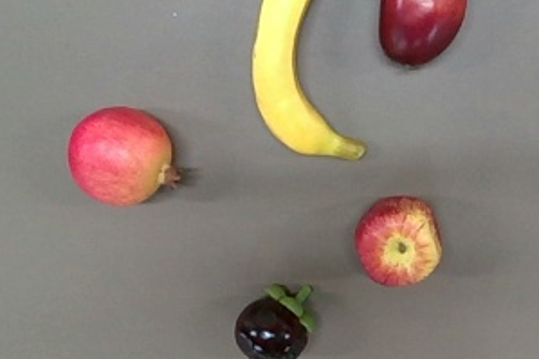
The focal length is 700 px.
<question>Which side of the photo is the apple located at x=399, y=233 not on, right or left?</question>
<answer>left</answer>
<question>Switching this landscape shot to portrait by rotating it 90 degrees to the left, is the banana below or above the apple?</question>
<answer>below</answer>
